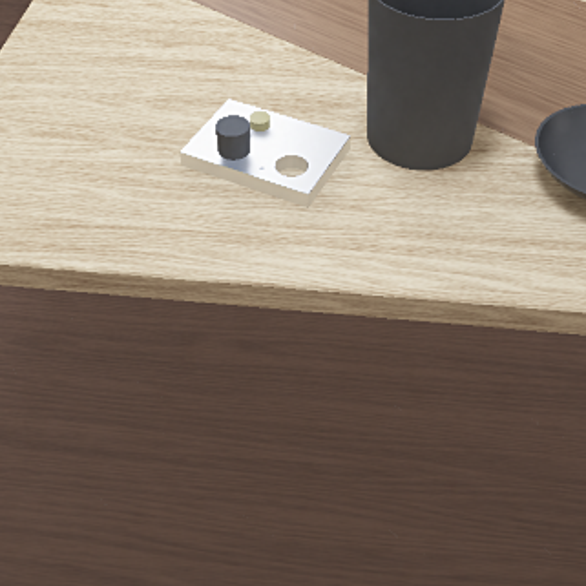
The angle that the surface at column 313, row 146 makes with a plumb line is 90°.
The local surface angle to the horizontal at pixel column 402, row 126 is 87°.
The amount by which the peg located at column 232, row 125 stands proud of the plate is 0.03 meters.
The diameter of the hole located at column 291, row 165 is 0.03 meters.
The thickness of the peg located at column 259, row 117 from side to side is 0.02 meters.
